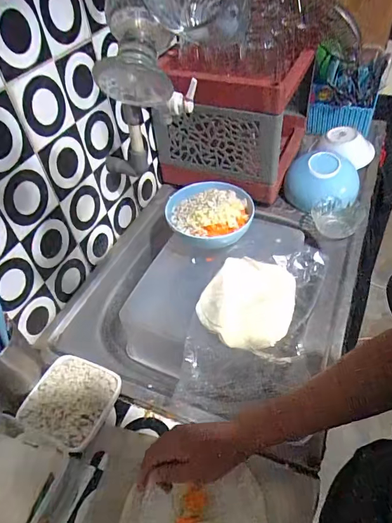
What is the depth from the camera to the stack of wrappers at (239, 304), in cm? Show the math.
Edge pixels: (196, 304), (295, 304)
Real size parallel to the image plane ≈ 17.9 cm
Apparent size = 295 - 196 = 99 px
Focal length ≈ 380 px
Distance from the camera = focal length * real size / apparent size = 380 * 17.9 / 99 = 68.7 cm
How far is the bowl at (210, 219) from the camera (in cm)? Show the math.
Edge pixels: (164, 214), (254, 214)
Real size parallel to the image plane ≈ 18.4 cm
Apparent size = 254 - 164 = 90 px
Distance from the camera = focal length * real size / apparent size = 380 * 18.4 / 90 = 77.7 cm
